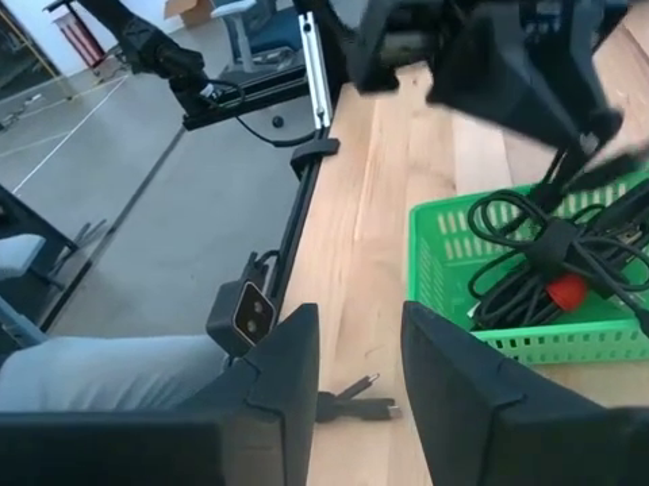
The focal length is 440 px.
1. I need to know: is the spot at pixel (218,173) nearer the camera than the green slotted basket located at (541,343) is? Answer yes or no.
no
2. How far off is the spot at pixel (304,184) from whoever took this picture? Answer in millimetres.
495 millimetres
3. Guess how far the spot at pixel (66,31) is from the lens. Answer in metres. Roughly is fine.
4.66 metres
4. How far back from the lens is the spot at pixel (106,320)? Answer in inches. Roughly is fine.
75 inches
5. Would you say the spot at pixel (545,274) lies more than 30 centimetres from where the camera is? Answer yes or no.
no
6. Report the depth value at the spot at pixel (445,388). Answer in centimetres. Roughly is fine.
8 centimetres
